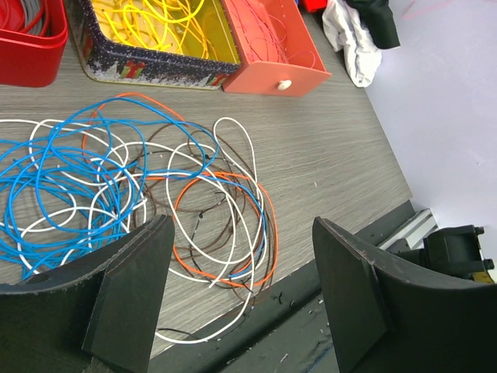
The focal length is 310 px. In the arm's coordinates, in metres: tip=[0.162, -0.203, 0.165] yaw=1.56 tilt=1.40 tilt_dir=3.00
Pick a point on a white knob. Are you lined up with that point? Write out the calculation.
White knob: pixel (283, 85)
Spot straight below the gripper: (131, 276)
Offset right in the picture ≈ 0.157 m
Offset up in the picture ≈ 0.285 m
Picture right, in the arm's axes = (cos(yaw), sin(yaw)) = (cos(1.56), sin(1.56)) = (0.011, 1.000)
Picture up, in the arm's axes = (-sin(yaw), cos(yaw)) = (-1.000, 0.011)
Move = offset right × picture right + offset up × picture up = 0.157 × (0.011, 1.000) + 0.285 × (-1.000, 0.011) = (-0.283, 0.160) m
Goal = tip + move = (0.162, -0.203) + (-0.283, 0.160) = (-0.121, -0.043) m
Length of the move = √((-0.283)² + 0.160²) = 0.325 m
Lined up (within 0.02 m)? 0.325 ≥ 0.02, so no
